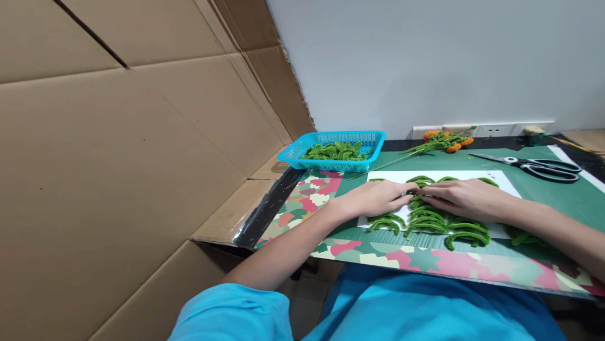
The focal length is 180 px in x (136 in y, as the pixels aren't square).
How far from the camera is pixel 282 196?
466mm

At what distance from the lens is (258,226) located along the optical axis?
1.317ft

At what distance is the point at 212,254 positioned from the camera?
464 mm

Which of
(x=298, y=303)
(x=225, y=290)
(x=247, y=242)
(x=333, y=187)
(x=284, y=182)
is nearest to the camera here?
(x=225, y=290)

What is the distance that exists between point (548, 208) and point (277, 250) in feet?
1.276

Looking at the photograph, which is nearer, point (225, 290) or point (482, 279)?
point (482, 279)

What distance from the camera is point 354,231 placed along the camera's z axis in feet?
1.006

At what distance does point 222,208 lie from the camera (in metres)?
0.487

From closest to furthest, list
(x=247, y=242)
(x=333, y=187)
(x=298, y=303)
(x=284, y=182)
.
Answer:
(x=247, y=242), (x=333, y=187), (x=284, y=182), (x=298, y=303)

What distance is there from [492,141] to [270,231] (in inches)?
26.43

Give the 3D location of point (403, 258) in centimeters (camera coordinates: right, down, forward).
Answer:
(15.2, 18.0, 23.5)

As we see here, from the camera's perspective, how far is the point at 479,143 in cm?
42.8

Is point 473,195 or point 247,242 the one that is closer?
point 473,195

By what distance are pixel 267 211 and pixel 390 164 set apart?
347mm

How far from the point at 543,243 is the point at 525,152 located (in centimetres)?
32.1

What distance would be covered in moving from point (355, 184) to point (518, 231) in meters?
0.310

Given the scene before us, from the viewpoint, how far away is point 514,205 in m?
0.187

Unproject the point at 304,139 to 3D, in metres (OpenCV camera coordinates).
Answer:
(0.012, -0.138, 0.633)

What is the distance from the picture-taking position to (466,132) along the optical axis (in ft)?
1.378

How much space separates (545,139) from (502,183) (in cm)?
26.5

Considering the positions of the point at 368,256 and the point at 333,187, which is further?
the point at 333,187

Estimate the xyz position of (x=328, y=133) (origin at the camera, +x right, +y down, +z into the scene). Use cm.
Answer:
(9.0, -16.4, 61.8)

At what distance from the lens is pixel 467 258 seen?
0.660 ft
